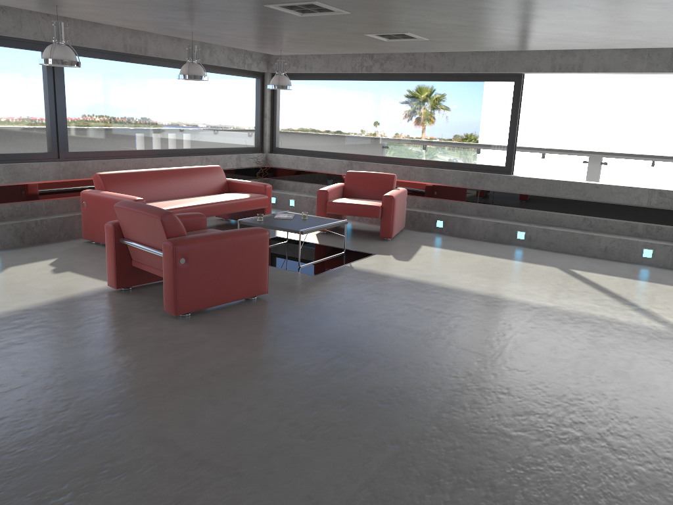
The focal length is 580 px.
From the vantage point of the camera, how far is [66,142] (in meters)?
7.80

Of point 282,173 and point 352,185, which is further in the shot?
point 282,173

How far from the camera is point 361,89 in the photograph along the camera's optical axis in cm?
1013

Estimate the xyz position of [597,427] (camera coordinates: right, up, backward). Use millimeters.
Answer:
(1533, -1026, -3428)

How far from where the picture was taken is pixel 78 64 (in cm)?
582

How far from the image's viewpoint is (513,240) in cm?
857

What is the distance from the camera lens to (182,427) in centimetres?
322

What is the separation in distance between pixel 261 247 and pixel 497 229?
4532 mm

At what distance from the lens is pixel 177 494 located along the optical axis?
265 cm

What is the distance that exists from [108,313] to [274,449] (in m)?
2.52

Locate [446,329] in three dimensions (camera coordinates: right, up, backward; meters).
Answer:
(0.93, -0.65, -4.92)

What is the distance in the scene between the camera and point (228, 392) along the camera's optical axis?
3635mm

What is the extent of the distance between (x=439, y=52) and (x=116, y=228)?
5959 millimetres

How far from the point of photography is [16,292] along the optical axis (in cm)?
535

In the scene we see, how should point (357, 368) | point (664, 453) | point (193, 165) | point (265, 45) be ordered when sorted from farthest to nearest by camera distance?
point (193, 165) → point (265, 45) → point (357, 368) → point (664, 453)

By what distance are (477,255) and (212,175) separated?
4133 mm

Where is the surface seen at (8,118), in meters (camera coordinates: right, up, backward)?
(-4.03, 1.65, -7.17)

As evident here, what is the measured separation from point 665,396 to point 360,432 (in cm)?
214

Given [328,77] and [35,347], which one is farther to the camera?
[328,77]

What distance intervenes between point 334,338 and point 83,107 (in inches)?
217

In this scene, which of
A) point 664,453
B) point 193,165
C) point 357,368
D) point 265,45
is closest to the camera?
point 664,453

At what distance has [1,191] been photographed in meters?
7.09

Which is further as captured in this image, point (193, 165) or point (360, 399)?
point (193, 165)
